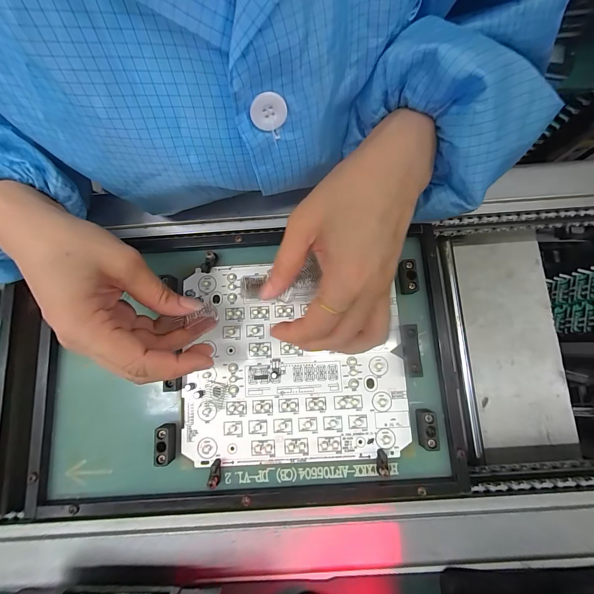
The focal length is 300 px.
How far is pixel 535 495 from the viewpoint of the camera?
24.8 cm

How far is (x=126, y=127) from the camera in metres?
0.160

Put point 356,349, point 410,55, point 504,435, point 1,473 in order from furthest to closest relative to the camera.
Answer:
point 504,435
point 1,473
point 356,349
point 410,55

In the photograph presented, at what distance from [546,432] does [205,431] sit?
389 mm

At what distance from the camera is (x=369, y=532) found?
0.237m

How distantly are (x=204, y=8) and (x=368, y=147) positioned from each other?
0.101 meters

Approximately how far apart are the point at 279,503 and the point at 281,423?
0.201ft

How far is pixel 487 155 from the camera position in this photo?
6.67 inches

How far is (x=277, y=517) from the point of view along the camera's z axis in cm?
24.0

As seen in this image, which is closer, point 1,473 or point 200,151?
point 200,151

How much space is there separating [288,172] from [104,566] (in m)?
0.339

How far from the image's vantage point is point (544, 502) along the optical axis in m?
0.244

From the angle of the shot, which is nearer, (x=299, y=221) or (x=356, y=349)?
(x=299, y=221)

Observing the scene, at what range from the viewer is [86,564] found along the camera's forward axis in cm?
23.9

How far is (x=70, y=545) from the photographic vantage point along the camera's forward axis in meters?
0.239

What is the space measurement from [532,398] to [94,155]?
490mm

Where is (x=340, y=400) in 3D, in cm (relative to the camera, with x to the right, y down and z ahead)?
(3.8, 9.1, 26.2)

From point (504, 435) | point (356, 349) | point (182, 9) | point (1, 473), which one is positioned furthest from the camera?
point (504, 435)

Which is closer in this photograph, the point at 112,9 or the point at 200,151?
the point at 112,9

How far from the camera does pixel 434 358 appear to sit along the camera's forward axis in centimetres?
26.4

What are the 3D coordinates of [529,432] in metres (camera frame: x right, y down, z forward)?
(0.276, 0.161, 0.354)

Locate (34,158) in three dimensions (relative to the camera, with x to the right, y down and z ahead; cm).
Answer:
(-17.6, -9.3, 20.1)

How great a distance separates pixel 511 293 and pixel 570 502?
0.225 metres
